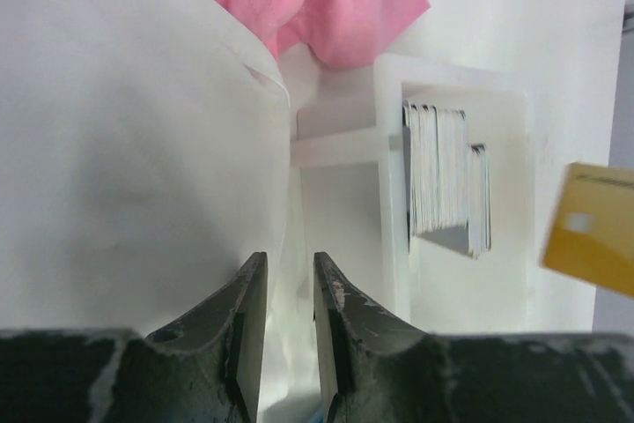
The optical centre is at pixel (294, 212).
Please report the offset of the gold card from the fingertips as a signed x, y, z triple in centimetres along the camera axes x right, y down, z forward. 13.8, -0.3, 1.7
